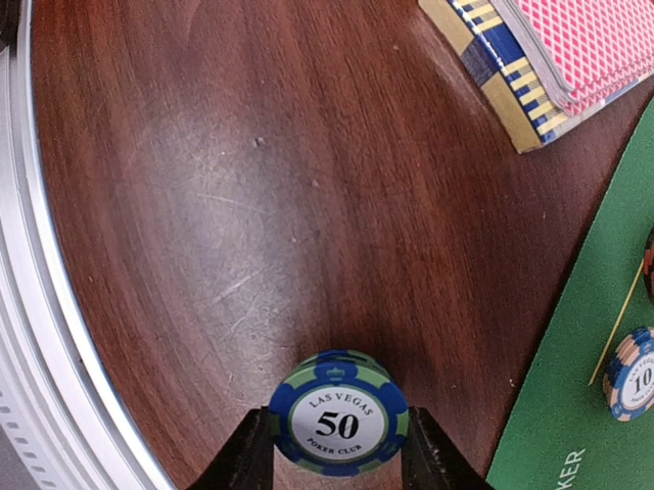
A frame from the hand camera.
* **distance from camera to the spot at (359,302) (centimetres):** 11.4
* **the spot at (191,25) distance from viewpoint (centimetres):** 10.7
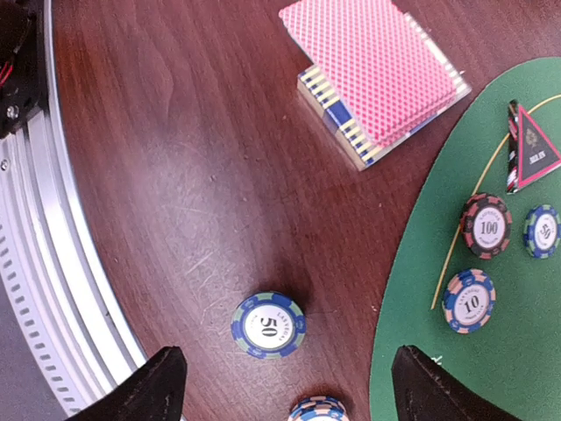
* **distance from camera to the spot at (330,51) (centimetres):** 13.9
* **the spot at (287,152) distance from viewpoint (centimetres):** 17.6
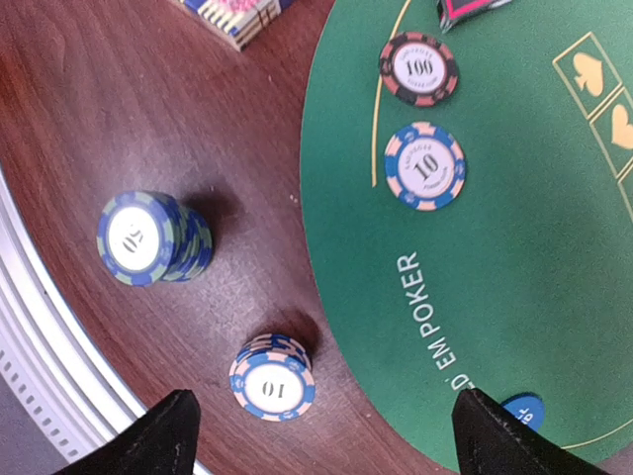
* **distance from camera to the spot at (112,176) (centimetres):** 16.5
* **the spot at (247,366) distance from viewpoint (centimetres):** 14.7
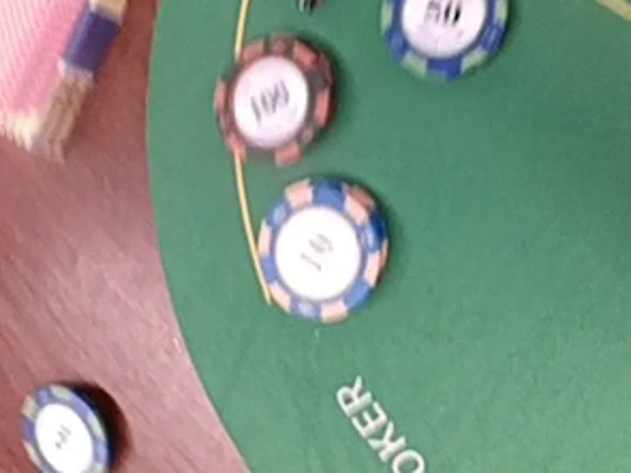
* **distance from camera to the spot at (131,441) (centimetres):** 26.2
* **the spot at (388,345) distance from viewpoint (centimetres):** 22.9
